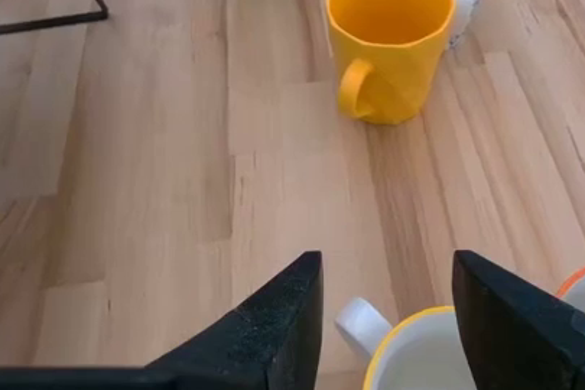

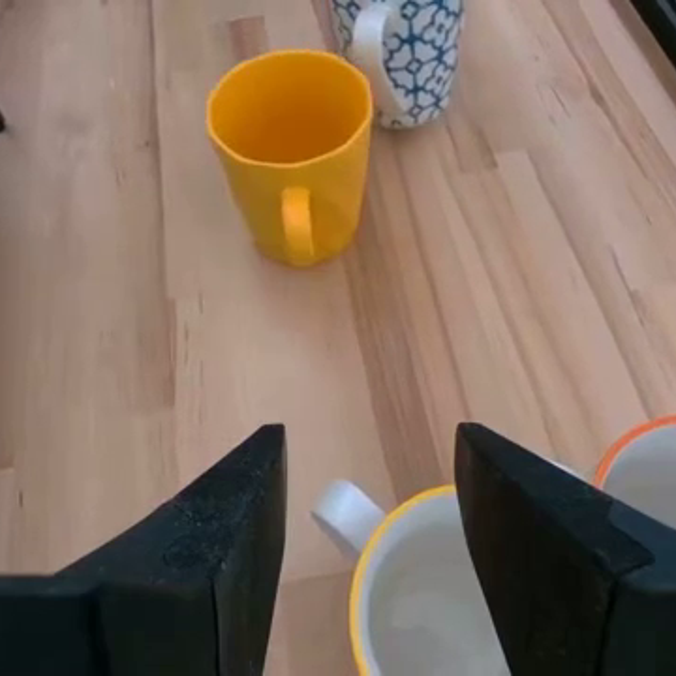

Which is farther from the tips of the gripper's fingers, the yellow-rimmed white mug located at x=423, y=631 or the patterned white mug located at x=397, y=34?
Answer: The patterned white mug
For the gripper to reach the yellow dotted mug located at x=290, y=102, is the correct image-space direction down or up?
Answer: Up
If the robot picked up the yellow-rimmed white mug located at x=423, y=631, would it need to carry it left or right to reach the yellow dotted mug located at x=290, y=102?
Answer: Left
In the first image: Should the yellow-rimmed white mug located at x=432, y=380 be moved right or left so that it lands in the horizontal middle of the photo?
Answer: Left
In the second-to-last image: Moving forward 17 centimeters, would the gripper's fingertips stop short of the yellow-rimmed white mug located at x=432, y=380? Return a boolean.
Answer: False
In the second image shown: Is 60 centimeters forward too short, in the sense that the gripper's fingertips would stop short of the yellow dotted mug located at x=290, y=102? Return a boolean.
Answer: False
